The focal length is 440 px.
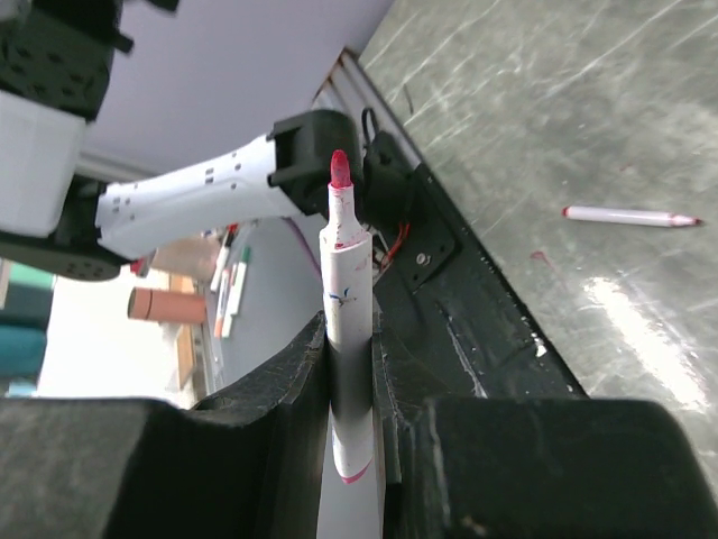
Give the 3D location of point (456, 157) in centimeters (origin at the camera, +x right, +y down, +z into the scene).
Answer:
(8.7, -10.7, 43.2)

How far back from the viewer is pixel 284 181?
0.362 m

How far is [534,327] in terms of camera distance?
33.7 cm

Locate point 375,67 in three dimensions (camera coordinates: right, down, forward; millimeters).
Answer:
(10, -259, 572)

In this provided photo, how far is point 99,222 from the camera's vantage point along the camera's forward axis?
0.416m

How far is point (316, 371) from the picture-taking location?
0.101 m

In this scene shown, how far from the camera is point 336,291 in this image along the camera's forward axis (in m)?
0.113

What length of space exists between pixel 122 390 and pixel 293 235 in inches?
78.20

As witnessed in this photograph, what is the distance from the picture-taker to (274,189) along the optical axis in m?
0.372

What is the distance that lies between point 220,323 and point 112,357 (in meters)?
1.811

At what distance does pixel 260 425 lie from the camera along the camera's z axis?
53mm

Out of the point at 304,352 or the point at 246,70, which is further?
the point at 246,70

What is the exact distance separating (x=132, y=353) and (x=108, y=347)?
11.9cm

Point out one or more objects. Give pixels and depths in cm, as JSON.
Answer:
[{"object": "white pen", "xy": [344, 326], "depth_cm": 11.8}]

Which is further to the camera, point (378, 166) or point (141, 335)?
point (141, 335)

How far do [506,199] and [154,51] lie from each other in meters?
0.488

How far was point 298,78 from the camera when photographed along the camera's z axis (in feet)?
2.113

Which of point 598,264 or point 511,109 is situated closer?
point 598,264
